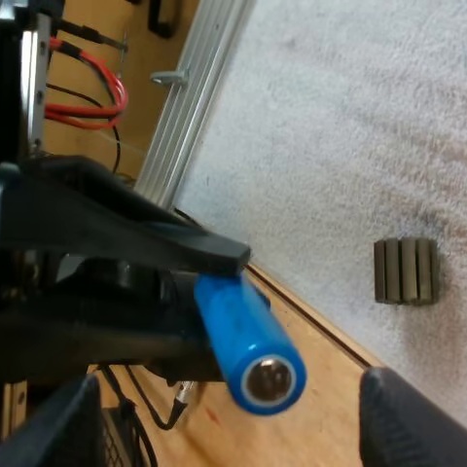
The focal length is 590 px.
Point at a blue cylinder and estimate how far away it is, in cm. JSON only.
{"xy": [262, 365], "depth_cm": 13.4}
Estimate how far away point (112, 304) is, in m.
0.19
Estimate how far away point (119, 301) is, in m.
0.20
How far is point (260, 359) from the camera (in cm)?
13.3
